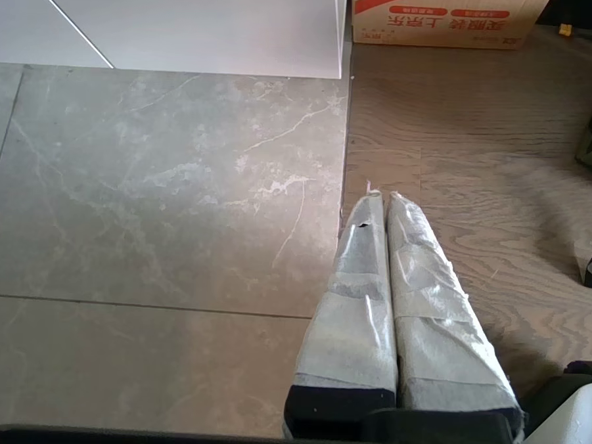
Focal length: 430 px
Between the spot at pixel (503, 299) and the spot at pixel (0, 64), the one that lies farther from the camera is the spot at pixel (0, 64).
Of the spot at pixel (37, 135) and the spot at pixel (256, 247), the one nearer the lens is the spot at pixel (256, 247).
Along the camera's viewing axis, the spot at pixel (518, 62) is 743 mm out.
